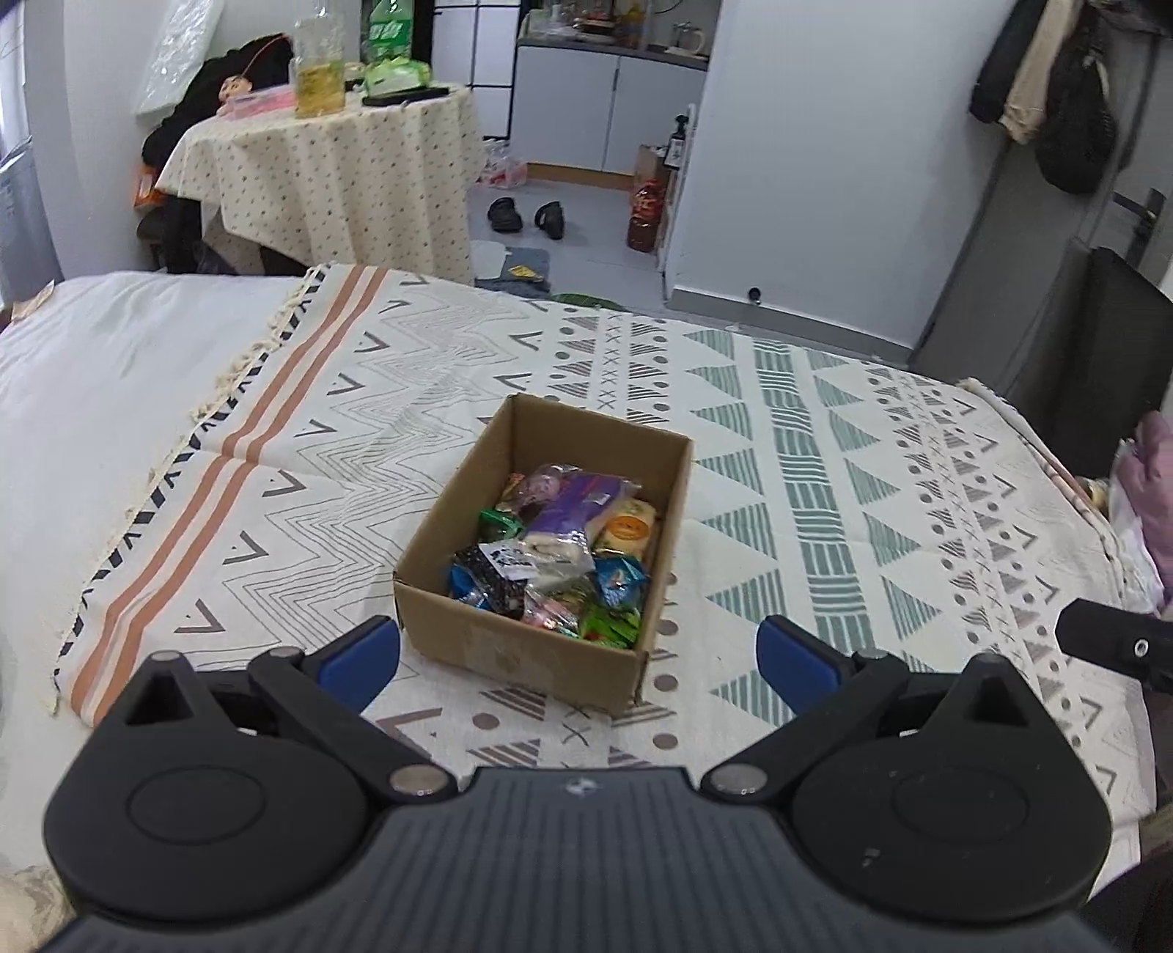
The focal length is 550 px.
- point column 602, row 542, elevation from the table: 0.044 metres.
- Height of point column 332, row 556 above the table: 0.000 metres.
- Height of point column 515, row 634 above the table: 0.092 metres.
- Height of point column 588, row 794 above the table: 0.293 metres.
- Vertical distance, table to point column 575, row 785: 0.292 metres.
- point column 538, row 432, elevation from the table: 0.061 metres.
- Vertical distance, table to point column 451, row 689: 0.000 metres.
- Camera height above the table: 0.359 metres.
